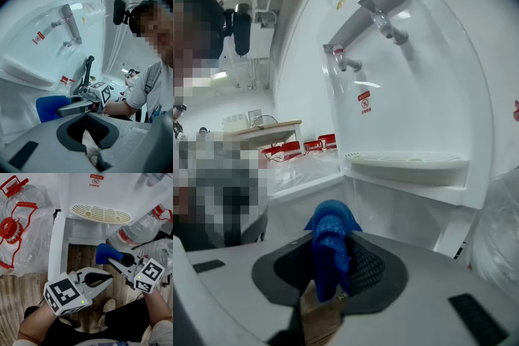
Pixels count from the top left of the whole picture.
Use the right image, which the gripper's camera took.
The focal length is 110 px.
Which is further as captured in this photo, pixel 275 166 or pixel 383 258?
pixel 275 166

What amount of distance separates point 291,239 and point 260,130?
103.4cm

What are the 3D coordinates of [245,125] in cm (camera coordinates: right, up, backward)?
(-101.9, 49.4, -84.9)

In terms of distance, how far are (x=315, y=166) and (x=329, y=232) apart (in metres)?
0.282

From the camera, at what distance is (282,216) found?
0.760 ft

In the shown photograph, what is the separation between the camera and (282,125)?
0.875m

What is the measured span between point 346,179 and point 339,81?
0.261 m

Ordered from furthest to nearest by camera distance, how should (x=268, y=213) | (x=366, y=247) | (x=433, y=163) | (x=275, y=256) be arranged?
(x=268, y=213) → (x=433, y=163) → (x=366, y=247) → (x=275, y=256)

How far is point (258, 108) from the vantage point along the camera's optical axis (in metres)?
2.867

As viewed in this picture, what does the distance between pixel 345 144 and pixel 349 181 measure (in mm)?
106

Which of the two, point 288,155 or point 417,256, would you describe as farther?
point 288,155

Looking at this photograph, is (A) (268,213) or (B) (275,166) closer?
(A) (268,213)

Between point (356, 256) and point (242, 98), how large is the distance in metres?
4.873

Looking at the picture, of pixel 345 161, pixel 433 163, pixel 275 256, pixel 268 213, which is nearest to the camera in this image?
pixel 275 256

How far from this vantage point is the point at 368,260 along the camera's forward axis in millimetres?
66

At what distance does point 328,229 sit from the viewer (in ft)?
0.276

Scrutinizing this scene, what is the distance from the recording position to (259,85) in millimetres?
2621

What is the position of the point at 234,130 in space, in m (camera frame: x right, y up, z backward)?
(-1.112, 0.444, -0.792)

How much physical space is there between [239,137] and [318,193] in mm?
939

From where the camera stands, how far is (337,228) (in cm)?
8.7

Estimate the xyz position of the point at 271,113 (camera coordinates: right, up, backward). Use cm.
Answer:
(-252.6, 206.3, -314.5)

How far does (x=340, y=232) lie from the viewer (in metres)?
0.087

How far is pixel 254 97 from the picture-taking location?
269.5 centimetres
